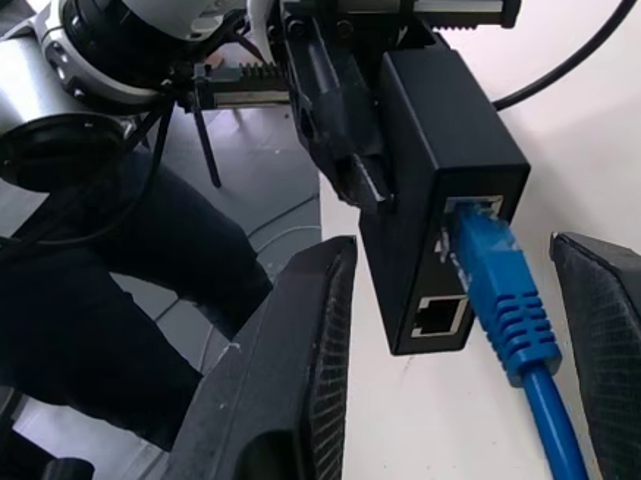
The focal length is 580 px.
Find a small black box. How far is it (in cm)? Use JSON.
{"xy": [453, 150], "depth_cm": 10.8}
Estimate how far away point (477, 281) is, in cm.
9.9
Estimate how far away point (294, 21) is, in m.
0.16
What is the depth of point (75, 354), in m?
0.66
